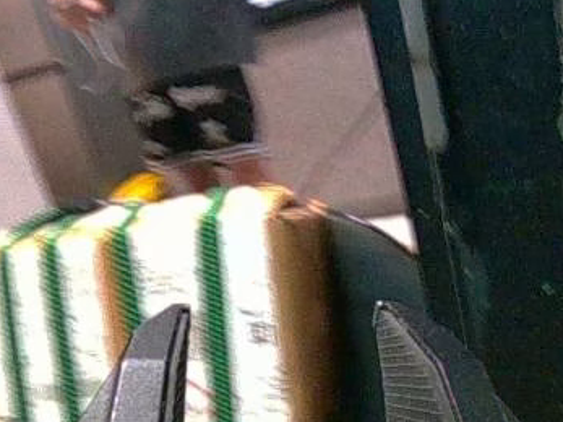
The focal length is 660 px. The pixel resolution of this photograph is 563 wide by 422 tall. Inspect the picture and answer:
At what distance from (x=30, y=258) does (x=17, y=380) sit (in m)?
0.08

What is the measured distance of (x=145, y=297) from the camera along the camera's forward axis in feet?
1.30

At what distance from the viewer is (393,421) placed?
104mm

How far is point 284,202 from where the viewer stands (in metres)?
0.40

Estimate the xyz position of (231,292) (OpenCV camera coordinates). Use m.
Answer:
(-0.030, 0.048, 0.383)

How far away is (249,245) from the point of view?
0.38m

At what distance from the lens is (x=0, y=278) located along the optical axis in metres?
0.42

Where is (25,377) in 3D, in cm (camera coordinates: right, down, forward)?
(-16.9, 10.9, 41.7)

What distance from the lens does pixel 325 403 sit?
40.6 centimetres

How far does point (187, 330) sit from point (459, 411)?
0.133ft

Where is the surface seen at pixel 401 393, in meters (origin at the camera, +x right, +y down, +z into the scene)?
(0.017, 0.027, 0.099)

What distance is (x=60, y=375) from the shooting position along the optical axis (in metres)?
0.41

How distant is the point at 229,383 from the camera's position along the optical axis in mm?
382

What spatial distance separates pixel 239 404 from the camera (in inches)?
15.00
